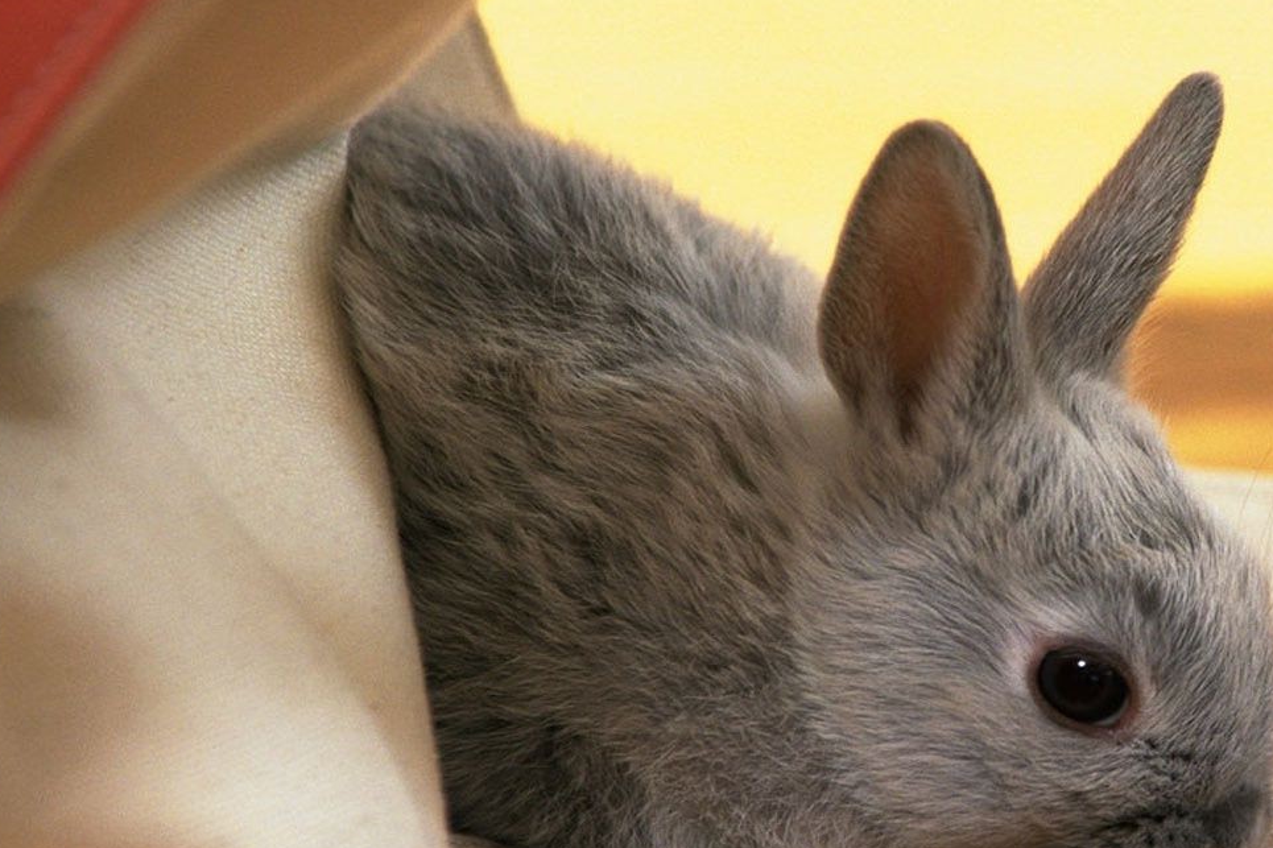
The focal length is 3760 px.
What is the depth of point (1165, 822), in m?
0.466
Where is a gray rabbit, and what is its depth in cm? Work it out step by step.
Location: (806, 547)
Endpoints: (343, 235), (1255, 844)
Apparent size = sqrt((1255 - 343)^2 + (844 - 235)^2) = 1097 px
Real size ≈ 13.8 cm
Distance from the camera = focal length * real size / apparent size = 3760 * 13.8 / 1097 = 47.3 cm
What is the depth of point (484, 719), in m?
0.477
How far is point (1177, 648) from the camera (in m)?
0.464
